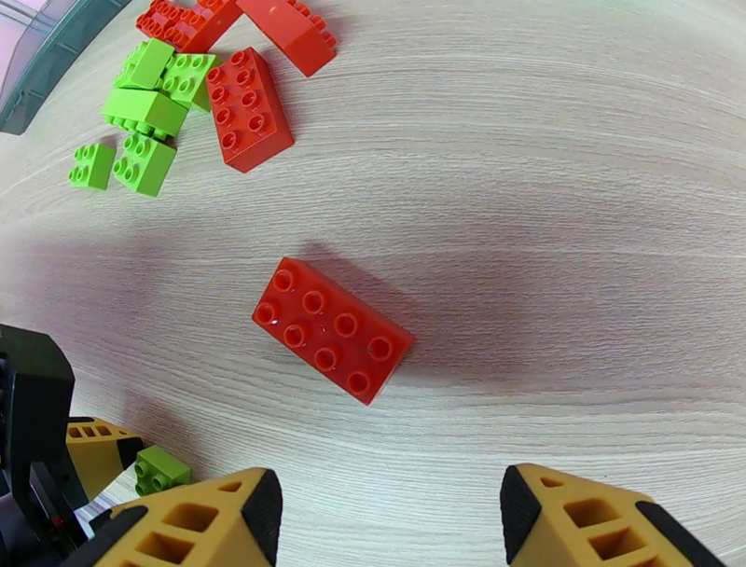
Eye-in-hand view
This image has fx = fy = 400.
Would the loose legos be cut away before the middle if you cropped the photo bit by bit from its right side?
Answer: No
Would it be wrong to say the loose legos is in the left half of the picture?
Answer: No
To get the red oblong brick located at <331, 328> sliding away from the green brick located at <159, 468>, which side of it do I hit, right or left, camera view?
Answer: Left
